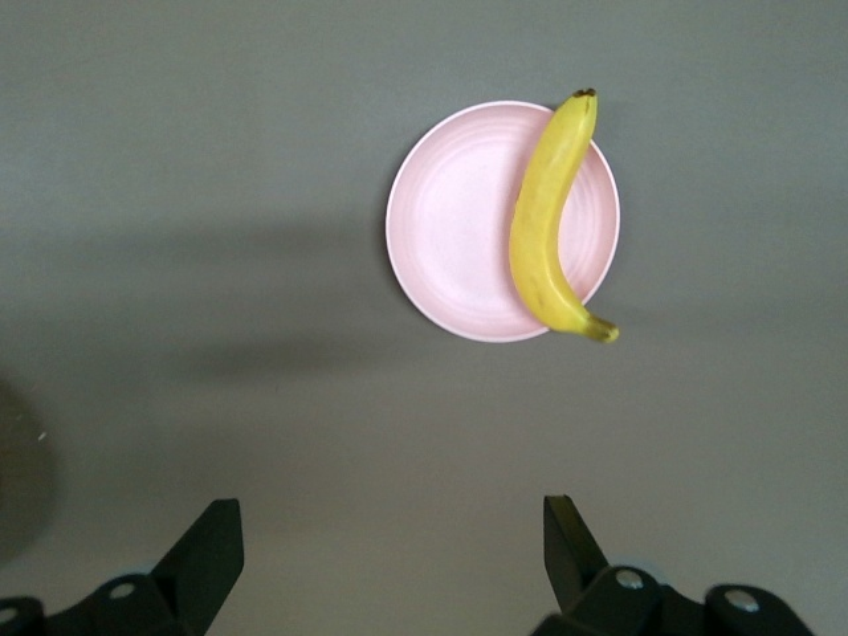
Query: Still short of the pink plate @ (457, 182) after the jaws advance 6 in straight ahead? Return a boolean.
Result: True
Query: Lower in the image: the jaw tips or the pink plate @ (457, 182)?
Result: In the image, the jaw tips appear lower than the pink plate @ (457, 182).
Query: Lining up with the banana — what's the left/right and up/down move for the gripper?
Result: Move the gripper 4.4 in to the right and 2.1 in up.
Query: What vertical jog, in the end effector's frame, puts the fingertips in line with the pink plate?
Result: Move 5.6 in up.
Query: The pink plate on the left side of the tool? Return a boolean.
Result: False
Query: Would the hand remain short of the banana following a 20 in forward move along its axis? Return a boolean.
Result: False
